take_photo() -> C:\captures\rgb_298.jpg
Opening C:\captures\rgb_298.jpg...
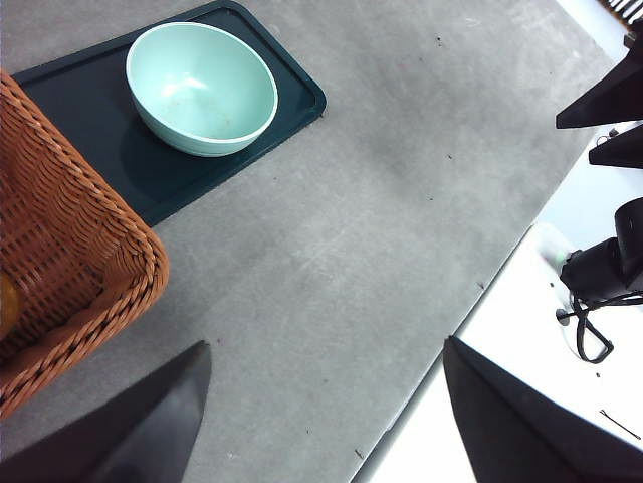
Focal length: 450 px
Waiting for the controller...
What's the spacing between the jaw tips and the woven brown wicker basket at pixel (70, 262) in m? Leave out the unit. 0.273
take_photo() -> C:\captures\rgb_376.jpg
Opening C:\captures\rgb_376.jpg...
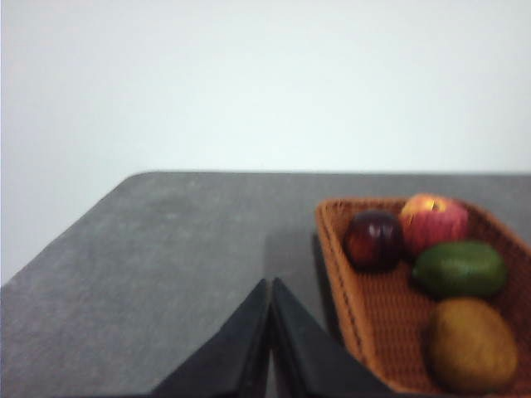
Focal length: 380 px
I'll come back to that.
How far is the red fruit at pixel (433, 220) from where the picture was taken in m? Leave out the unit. 0.386
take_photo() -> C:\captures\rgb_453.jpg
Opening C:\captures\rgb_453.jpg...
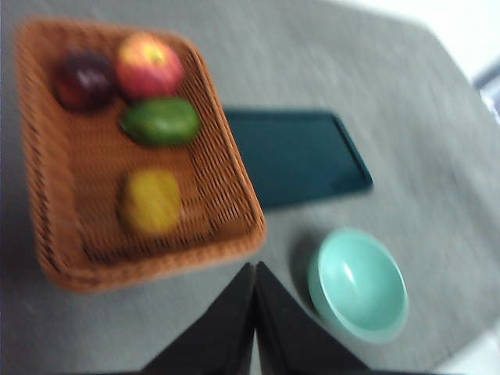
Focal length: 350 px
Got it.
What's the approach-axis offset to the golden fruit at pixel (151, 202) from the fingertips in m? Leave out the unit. 0.193
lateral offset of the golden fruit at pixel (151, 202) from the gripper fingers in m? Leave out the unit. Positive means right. -0.096
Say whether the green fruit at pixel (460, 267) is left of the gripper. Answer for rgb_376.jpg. No
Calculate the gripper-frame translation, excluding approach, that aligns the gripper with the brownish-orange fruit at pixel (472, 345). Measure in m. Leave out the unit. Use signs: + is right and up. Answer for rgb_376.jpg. +0.134, -0.110
